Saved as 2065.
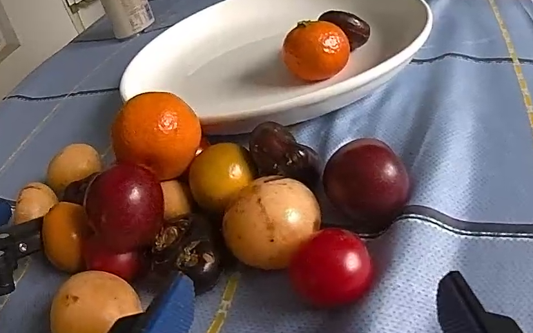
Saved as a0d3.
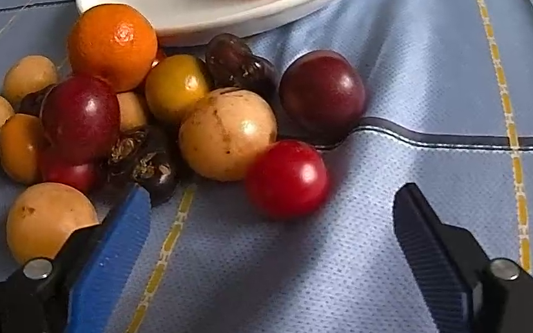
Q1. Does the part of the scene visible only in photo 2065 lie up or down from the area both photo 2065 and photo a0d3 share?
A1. up

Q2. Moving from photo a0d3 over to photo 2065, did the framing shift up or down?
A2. up

